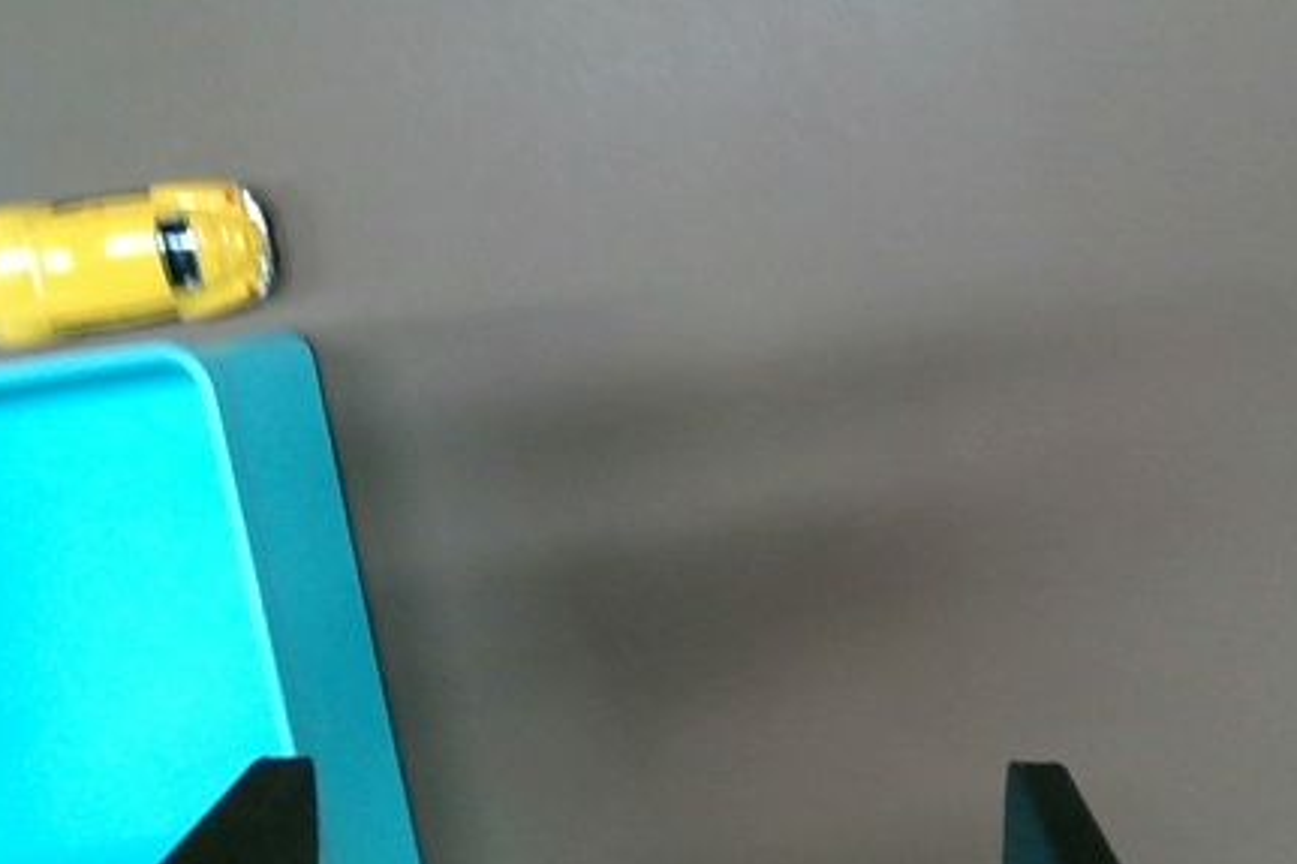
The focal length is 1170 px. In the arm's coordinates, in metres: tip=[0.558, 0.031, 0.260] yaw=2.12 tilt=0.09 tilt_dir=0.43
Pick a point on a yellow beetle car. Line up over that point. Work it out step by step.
Yellow beetle car: at (167, 251)
Where the gripper would land: (721, 382)
Error right in the picture ≈ -0.190 m
Error up in the picture ≈ 0.054 m
Picture right, in the arm's axes = (cos(yaw), sin(yaw)) = (cos(2.12), sin(2.12)) = (-0.522, 0.853)
Picture up, in the arm's axes = (-sin(yaw), cos(yaw)) = (-0.853, -0.522)
Move = error right × picture right + error up × picture up = -0.190 × (-0.522, 0.853) + 0.054 × (-0.853, -0.522) = (0.053, -0.190) m
New position = tip + move = (0.558, 0.031) + (0.053, -0.190) = (0.611, -0.159) m
Length of the move = √(0.053² + (-0.190)²) = 0.197 m
Lined up to begin with (within 0.02 m)? 0.197 ≥ 0.02, so no
